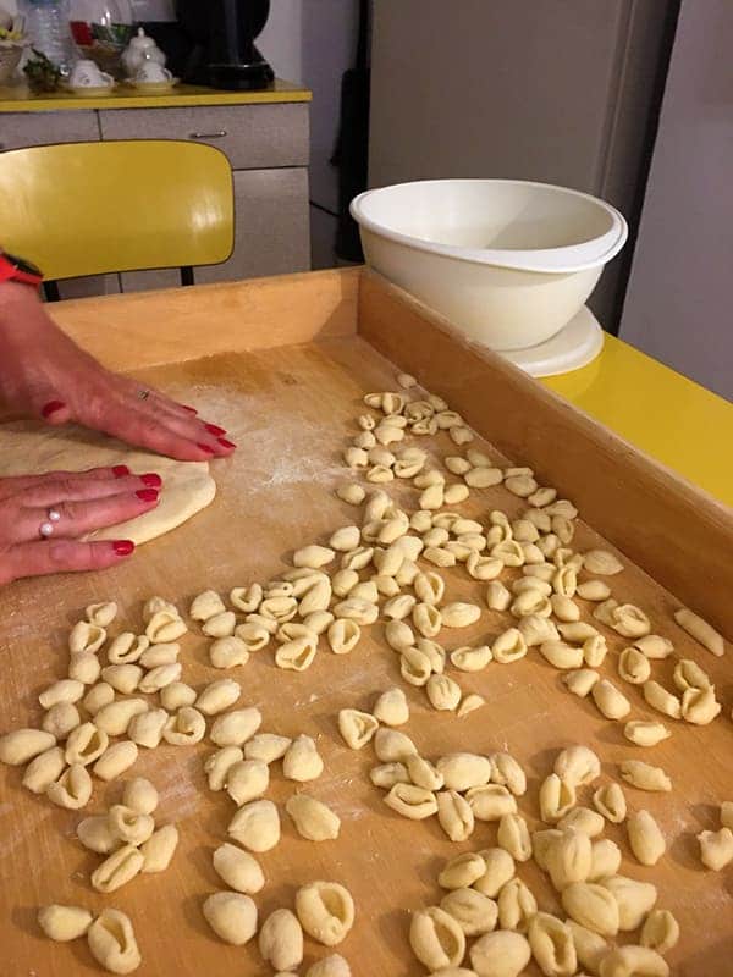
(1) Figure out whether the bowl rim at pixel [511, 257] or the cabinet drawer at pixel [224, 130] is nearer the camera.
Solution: The bowl rim is the nearer one.
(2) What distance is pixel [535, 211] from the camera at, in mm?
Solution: That's 1553 millimetres.
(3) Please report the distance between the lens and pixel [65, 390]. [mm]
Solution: 1288 millimetres from the camera.
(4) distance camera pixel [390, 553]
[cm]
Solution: Its depth is about 115.2 centimetres.
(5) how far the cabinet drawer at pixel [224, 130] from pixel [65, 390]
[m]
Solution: That's roughly 1.408 metres.
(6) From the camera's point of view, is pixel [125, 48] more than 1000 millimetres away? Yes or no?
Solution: Yes
